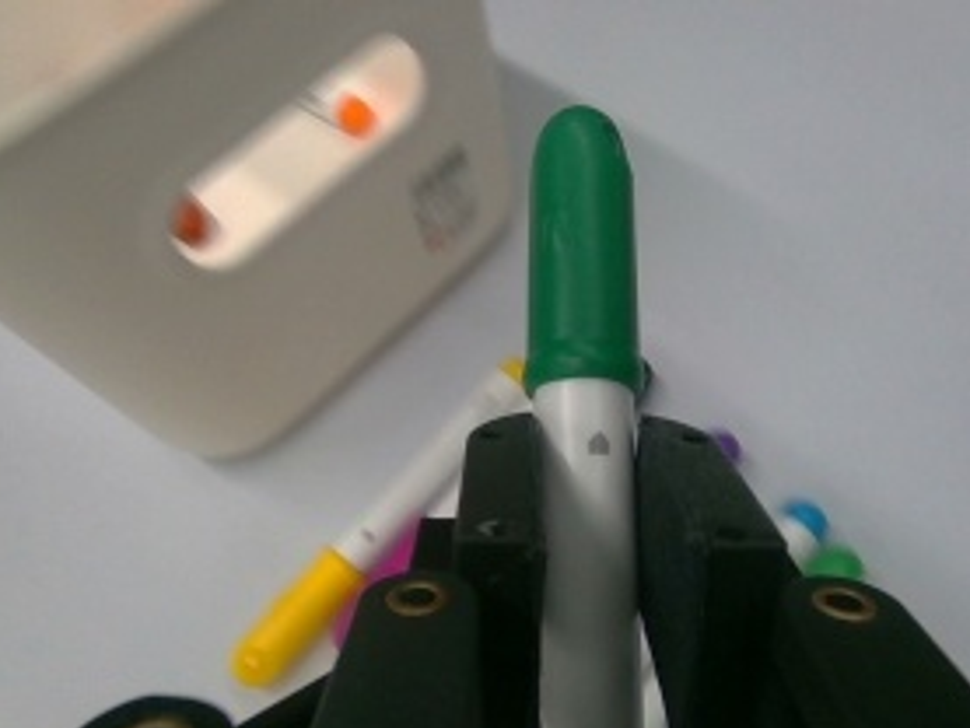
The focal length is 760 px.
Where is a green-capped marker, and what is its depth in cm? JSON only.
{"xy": [583, 330], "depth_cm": 10.8}
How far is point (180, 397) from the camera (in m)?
0.229
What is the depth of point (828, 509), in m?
0.237
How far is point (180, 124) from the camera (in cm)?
16.9
